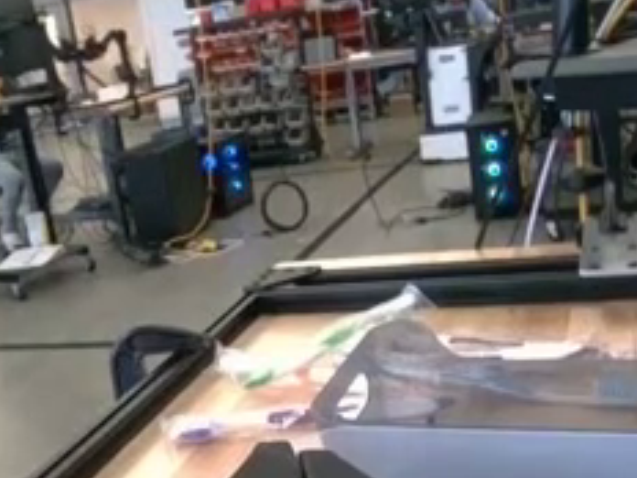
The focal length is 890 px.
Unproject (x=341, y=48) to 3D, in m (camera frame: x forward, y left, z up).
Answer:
(5.117, -0.106, 1.049)

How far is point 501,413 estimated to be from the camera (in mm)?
556

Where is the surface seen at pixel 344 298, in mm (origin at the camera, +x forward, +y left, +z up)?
(807, -21, -54)

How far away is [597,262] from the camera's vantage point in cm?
75.4

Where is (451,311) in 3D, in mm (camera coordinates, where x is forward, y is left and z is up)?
(770, -110, -63)

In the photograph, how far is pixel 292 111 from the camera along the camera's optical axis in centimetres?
504.6

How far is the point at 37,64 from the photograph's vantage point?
3.860m

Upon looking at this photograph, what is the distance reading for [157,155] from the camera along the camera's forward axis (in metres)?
3.973

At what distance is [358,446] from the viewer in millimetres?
386

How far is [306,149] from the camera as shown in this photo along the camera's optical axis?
5090mm

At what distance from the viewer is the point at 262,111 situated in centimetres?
503.5

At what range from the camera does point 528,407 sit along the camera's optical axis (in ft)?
1.822
